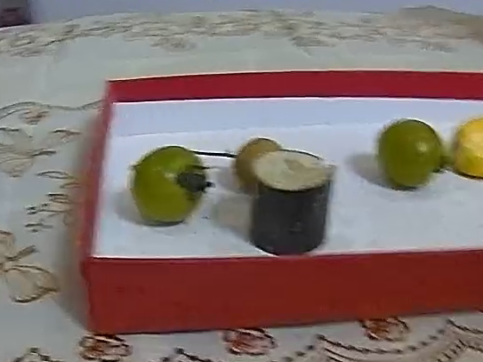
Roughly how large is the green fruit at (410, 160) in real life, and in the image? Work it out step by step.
Physical size: about 3.4 cm
Edges: (410, 120), (410, 188)
Size in pixels = 188 - 120 = 68 px
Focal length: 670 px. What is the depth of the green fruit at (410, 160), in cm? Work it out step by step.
Distance from the camera = focal length * physical size / size in pixels = 670 * 3.4 / 68 = 33.5 cm
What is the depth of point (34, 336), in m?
0.240
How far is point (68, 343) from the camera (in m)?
0.237
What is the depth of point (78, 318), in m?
0.249
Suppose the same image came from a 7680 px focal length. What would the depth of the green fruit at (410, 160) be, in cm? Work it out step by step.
Distance from the camera = focal length * physical size / size in pixels = 7680 * 3.4 / 68 = 384.0 cm
